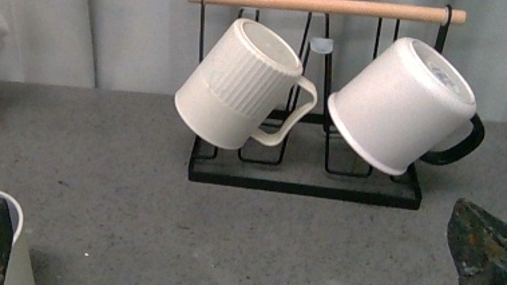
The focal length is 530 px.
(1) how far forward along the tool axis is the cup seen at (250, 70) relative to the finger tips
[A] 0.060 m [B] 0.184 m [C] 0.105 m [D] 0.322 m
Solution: D
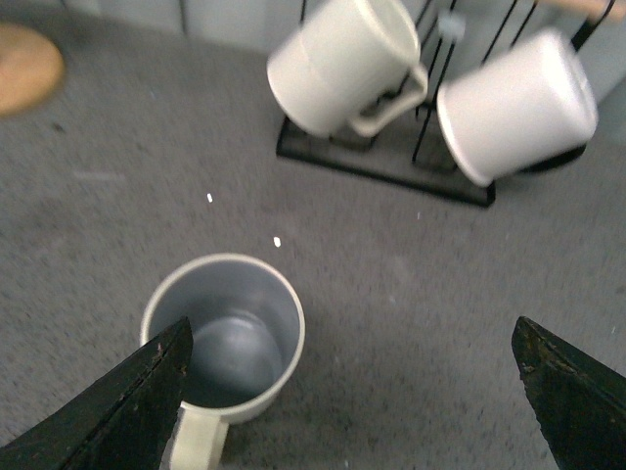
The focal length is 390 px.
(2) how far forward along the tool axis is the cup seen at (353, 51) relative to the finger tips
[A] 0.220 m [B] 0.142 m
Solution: A
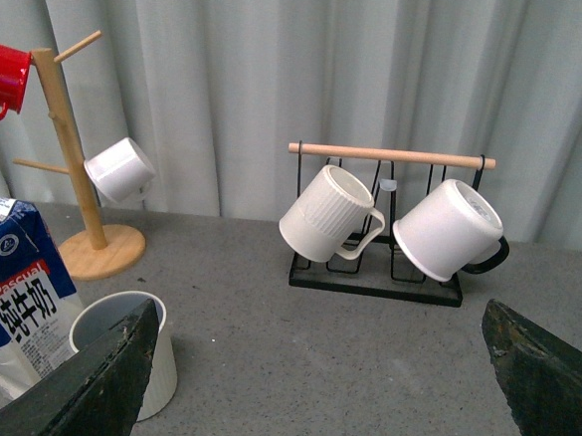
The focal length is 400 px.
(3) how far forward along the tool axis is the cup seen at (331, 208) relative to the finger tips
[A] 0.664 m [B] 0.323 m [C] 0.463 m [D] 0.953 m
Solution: B
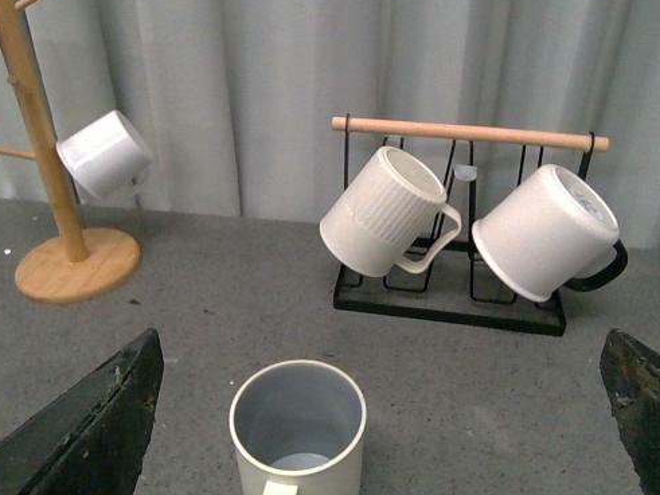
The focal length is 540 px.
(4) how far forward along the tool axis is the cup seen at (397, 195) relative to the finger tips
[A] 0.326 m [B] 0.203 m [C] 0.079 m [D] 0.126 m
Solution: A
